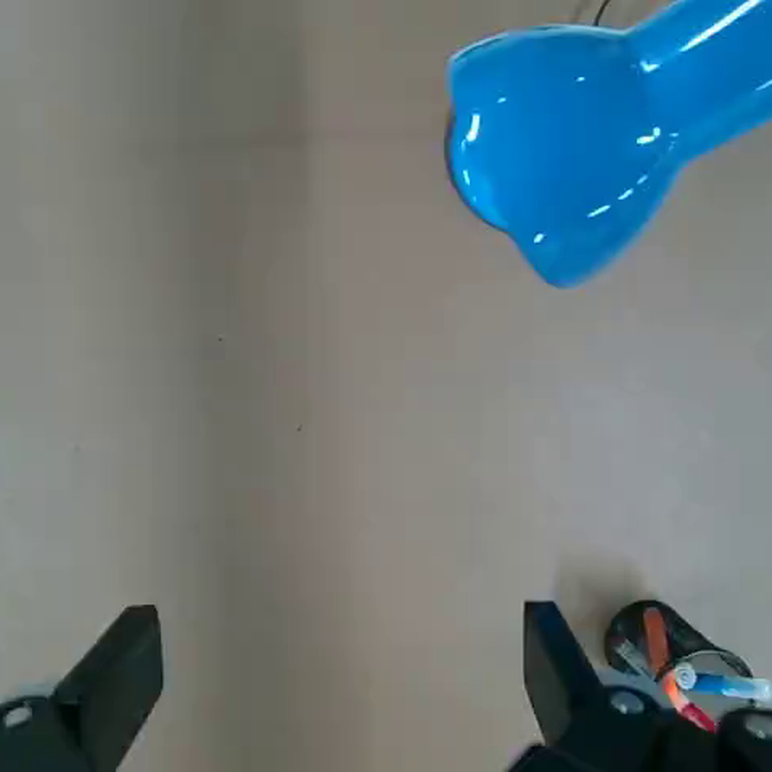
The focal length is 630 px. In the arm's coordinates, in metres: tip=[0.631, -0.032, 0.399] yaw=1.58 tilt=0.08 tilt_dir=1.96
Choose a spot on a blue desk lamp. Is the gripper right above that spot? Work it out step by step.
Blue desk lamp: at (578, 121)
Going straight down, the gripper lands at: (338, 414)
Offset right in the picture ≈ 0.086 m
Offset up in the picture ≈ 0.144 m
Picture right, in the arm's axes = (cos(yaw), sin(yaw)) = (cos(1.58), sin(1.58)) = (-0.009, 1.000)
Picture up, in the arm's axes = (-sin(yaw), cos(yaw)) = (-1.000, -0.009)
Move = offset right × picture right + offset up × picture up = 0.086 × (-0.009, 1.000) + 0.144 × (-1.000, -0.009) = (-0.145, 0.085) m
Target = tip + move = (0.631, -0.032) + (-0.145, 0.085) = (0.486, 0.053) m
Distance to move = √((-0.145)² + 0.085²) = 0.168 m
Lined up (within 0.02 m)? 0.168 ≥ 0.02, so no
